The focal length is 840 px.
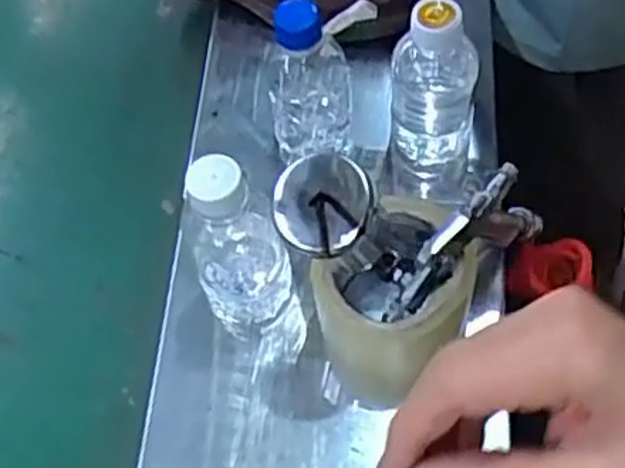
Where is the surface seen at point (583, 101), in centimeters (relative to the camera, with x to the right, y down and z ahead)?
(23.5, -11.5, 72.0)

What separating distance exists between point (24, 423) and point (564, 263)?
0.420 meters

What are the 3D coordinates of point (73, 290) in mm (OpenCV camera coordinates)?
(-181, 42, 647)

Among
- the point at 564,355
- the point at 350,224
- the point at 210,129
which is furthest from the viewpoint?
the point at 210,129

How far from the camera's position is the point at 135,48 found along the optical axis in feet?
2.710

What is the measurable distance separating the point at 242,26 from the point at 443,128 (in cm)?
22.8

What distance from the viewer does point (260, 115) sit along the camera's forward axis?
2.174 feet

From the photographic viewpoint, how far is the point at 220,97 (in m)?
0.669

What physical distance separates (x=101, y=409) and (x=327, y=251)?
24.1 cm

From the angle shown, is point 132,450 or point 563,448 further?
point 132,450

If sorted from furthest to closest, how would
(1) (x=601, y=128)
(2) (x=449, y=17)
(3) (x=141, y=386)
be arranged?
(1) (x=601, y=128) > (3) (x=141, y=386) > (2) (x=449, y=17)

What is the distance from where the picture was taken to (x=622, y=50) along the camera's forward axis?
2.246 feet

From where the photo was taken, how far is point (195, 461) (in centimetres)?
52.9

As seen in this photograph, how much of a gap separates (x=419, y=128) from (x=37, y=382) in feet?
1.069

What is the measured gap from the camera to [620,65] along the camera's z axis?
0.694 m

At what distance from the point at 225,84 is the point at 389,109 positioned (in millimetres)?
146

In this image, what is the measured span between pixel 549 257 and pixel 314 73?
0.237m

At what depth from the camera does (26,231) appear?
67.6cm

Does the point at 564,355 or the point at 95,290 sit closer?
the point at 564,355

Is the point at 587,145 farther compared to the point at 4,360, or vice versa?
the point at 587,145

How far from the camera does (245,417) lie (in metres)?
0.546

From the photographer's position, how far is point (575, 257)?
66.1 cm

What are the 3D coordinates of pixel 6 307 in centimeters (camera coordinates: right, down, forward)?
(-22.7, 5.4, 63.8)
